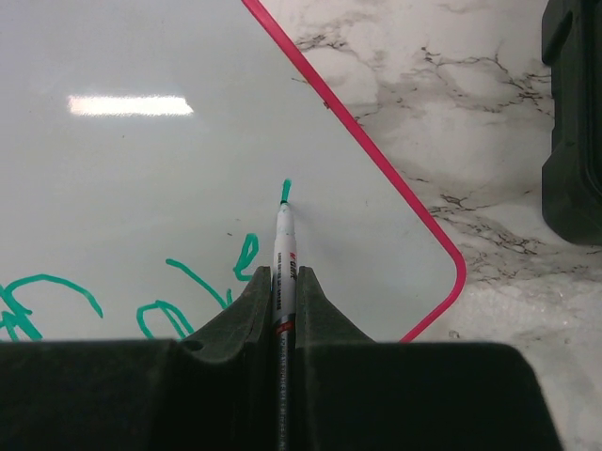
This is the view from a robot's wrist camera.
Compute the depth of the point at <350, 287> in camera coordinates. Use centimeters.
21.1

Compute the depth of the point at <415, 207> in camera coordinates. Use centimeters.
20.5

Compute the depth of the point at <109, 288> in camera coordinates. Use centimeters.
19.7

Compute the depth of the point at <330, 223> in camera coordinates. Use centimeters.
20.2

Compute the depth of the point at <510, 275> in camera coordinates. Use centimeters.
24.4

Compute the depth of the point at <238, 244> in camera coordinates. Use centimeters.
19.9

